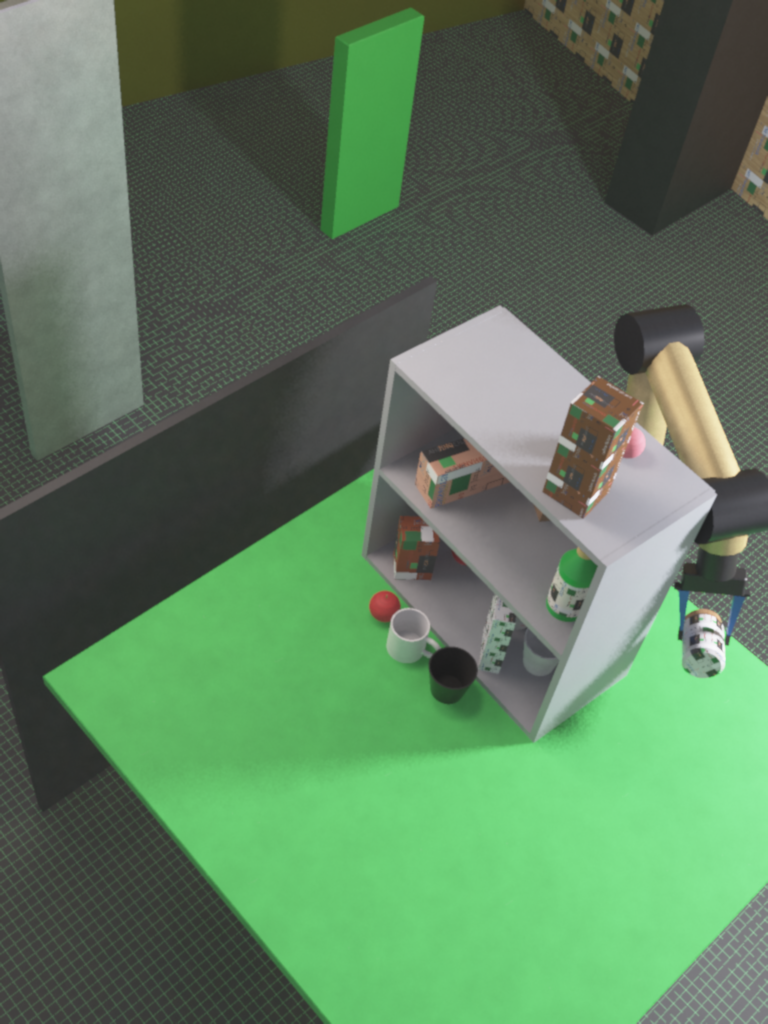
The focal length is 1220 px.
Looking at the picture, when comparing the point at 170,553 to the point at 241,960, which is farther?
the point at 241,960

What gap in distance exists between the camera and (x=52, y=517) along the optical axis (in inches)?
84.80

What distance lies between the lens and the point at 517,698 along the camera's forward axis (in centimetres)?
223.4

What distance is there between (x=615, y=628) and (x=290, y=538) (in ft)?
2.33

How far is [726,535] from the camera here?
1.94 meters

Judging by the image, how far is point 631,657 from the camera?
7.335 feet

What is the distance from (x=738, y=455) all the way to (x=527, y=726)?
1907mm

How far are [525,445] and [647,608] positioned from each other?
1.277ft

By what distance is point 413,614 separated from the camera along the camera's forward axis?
2269 mm

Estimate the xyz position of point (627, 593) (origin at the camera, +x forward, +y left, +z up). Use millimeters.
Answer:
(1936, -386, -129)

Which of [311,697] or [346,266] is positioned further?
[346,266]

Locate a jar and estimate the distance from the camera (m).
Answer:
(703, 644), 2.101 m

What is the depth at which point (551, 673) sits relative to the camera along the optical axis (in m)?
2.28

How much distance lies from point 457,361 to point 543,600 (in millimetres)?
425

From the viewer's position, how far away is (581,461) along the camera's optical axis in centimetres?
175.5

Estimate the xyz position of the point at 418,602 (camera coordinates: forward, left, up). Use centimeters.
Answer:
(234.5, -6.6, -17.4)

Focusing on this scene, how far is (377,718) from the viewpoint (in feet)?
7.20

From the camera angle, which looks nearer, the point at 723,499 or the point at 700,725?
the point at 723,499

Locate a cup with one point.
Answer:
[451,674]
